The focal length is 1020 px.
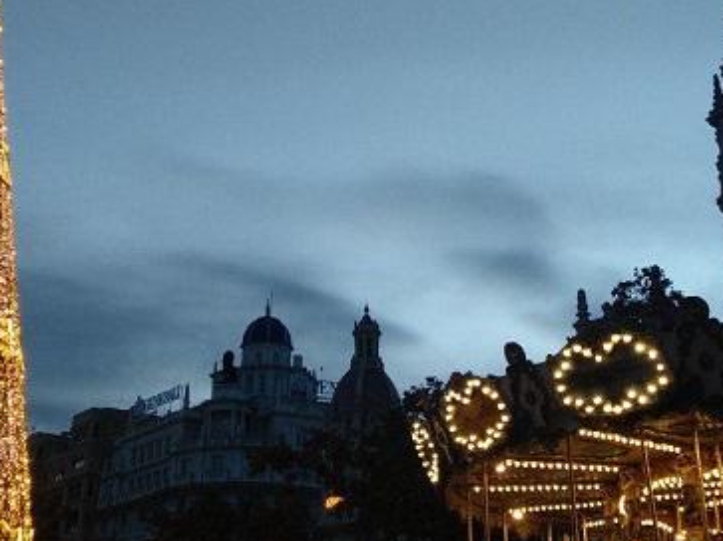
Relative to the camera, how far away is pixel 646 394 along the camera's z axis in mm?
11811

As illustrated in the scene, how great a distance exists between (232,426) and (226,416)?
1024mm

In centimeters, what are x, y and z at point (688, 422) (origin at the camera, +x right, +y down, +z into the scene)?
(422, 197, 1358)

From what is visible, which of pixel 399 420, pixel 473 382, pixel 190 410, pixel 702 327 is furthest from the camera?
pixel 190 410

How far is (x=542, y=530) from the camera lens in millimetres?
21292

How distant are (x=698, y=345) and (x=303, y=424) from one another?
6853cm

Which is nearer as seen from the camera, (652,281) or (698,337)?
(698,337)

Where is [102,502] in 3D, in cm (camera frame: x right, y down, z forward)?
(-1991, 1779, 7764)

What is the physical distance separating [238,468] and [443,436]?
191 feet

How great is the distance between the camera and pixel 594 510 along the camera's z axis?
20.3m

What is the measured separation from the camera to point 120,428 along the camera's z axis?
3106 inches

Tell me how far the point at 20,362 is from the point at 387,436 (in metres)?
21.1

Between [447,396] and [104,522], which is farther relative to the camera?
[104,522]

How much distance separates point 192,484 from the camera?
69.3m

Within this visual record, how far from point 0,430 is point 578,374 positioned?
7.93 metres

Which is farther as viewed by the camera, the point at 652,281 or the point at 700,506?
the point at 652,281

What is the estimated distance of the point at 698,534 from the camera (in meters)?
16.3

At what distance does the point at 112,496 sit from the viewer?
253 ft

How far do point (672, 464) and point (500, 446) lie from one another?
15.7 ft

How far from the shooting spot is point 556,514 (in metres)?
20.4

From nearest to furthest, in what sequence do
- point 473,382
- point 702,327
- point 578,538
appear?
point 702,327, point 473,382, point 578,538

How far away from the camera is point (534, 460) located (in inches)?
650

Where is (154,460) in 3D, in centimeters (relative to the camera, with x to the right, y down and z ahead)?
(-1526, 1396, 7446)
